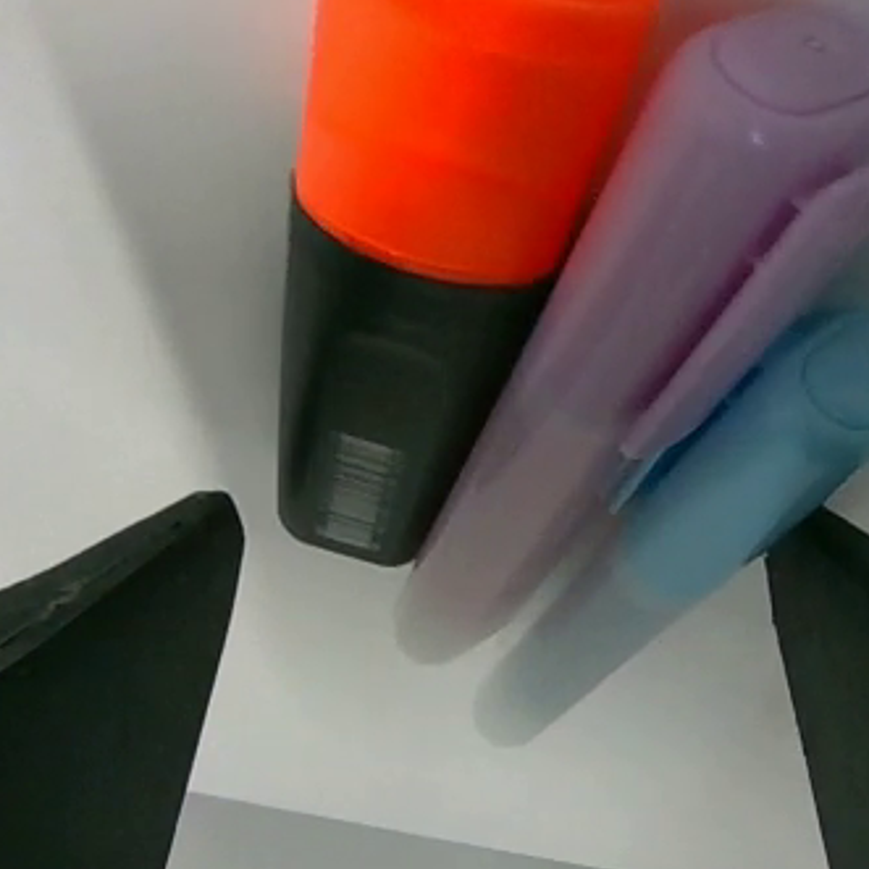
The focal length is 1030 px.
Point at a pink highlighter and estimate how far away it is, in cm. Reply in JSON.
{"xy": [752, 179], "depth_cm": 8.0}
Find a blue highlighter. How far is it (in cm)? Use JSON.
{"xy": [838, 387], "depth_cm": 9.9}
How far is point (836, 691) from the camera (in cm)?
11.7
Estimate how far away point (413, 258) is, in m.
0.09
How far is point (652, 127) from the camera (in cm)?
8.3
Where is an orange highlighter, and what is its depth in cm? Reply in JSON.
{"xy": [489, 1], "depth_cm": 7.1}
